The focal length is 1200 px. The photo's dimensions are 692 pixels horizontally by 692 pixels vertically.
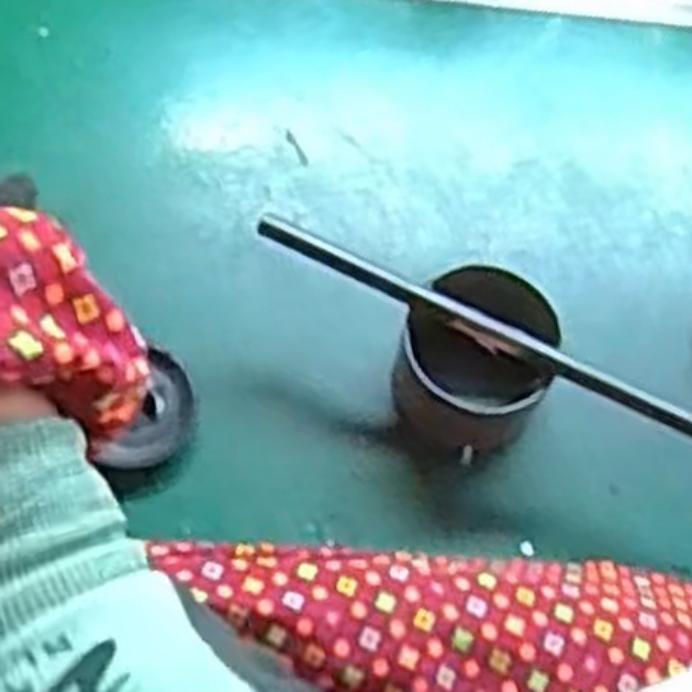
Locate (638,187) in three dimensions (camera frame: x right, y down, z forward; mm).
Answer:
(158, -86, 647)

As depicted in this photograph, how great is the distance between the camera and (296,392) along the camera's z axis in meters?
0.599

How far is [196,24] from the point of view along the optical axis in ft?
2.221

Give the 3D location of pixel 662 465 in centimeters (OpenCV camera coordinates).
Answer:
(15.7, 5.9, 58.7)

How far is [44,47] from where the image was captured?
0.658 m

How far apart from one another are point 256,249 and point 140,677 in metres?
0.377

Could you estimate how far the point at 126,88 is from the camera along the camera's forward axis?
654 mm

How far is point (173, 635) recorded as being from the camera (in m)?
0.287

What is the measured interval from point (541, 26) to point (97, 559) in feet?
1.599

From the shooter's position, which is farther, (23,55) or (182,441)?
(23,55)

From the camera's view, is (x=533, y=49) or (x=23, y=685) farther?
(x=533, y=49)

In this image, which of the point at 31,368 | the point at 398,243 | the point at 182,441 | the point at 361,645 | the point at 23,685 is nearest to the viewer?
the point at 23,685

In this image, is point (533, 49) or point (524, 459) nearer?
point (524, 459)

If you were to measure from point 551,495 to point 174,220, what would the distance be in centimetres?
23.8

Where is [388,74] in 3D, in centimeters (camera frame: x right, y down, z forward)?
(2.4, -14.9, 67.1)

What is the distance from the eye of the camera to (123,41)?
669mm

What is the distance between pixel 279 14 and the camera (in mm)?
686

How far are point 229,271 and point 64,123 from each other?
0.380 ft

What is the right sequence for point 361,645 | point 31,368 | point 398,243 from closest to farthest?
point 31,368, point 361,645, point 398,243

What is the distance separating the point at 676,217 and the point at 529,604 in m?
0.272

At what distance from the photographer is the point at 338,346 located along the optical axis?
1.989 feet

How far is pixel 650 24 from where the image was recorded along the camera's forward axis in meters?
0.699

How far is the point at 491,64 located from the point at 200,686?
479 millimetres
